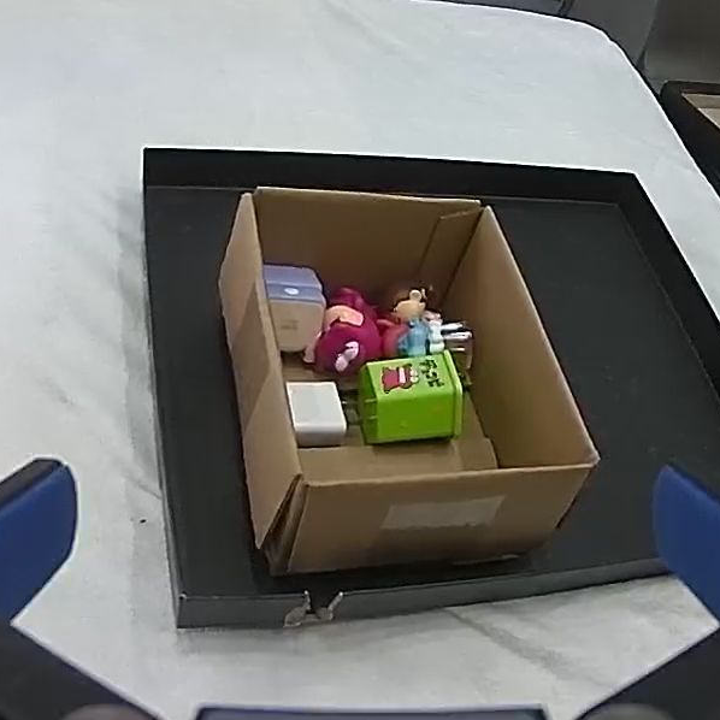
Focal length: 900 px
Does a 4 inches opening suffice to grasp the green cube at (409, 399) across its width? Yes or no?
yes

Tell me how far into the scene the pink plush toy at (349, 340) sits, measured from the camera. [inches]
20.6

Which is closer: the cardboard box at (489, 491), the black tray at (656, 377)?
cardboard box

